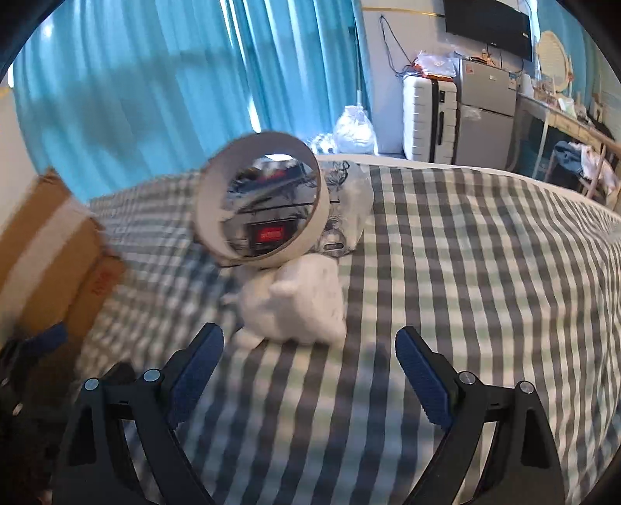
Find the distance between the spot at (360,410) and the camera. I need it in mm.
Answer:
109 mm from the camera.
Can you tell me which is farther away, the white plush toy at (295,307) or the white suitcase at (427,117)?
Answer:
The white suitcase, I'd say.
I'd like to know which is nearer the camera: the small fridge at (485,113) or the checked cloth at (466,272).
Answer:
Should be the checked cloth.
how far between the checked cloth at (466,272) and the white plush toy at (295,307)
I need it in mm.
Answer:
Approximately 127 mm.
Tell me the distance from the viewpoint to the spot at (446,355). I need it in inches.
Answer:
I'd estimate 4.6 in.
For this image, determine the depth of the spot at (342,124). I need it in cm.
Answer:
Roughly 116.4 cm from the viewpoint.
